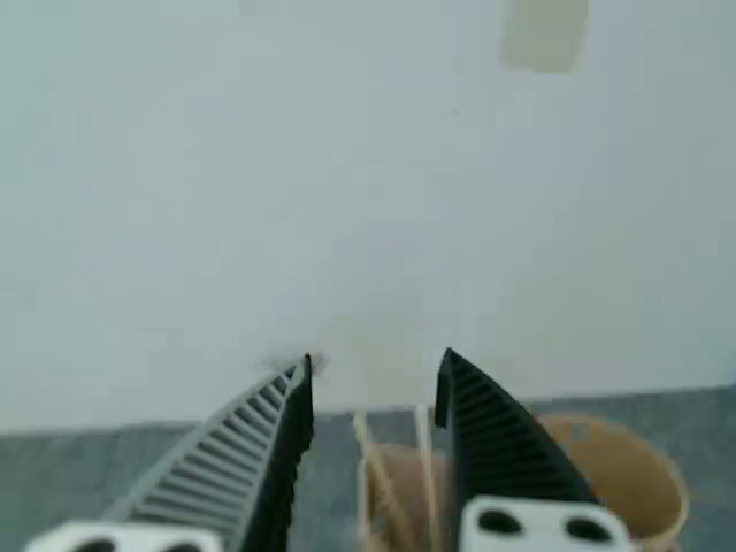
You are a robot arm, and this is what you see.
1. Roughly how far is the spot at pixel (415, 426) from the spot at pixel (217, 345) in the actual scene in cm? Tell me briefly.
Close to 20.5 centimeters.
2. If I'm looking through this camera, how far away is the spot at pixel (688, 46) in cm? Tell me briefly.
33.6 centimeters or so.
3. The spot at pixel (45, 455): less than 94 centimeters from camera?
yes
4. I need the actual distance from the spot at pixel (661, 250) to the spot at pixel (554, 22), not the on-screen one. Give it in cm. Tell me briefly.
Just about 22.9 centimeters.
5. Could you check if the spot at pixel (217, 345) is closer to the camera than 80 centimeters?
yes
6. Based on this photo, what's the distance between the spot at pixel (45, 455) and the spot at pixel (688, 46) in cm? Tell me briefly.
Estimated: 58.0 centimeters.
